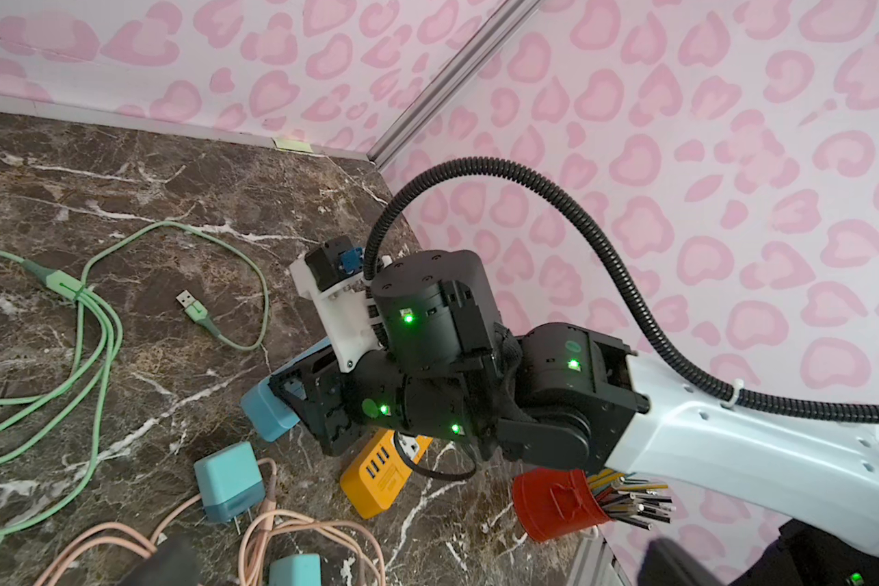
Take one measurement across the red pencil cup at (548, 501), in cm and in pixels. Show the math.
Real size ≈ 11.0 cm
Opposite edges: (516, 512), (589, 489)
Size in pixels = √((589 - 516)² + (512 - 489)²) = 77 px
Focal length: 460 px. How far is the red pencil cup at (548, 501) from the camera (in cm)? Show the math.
Distance from the camera = focal length · real size / size in pixels = 460 · 11.0 / 77 = 65.7 cm
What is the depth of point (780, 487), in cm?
25.7
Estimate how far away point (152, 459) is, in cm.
35.4
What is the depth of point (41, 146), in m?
0.410
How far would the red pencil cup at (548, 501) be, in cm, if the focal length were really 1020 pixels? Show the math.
Distance from the camera = focal length · real size / size in pixels = 1020 · 11.0 / 77 = 145.7 cm
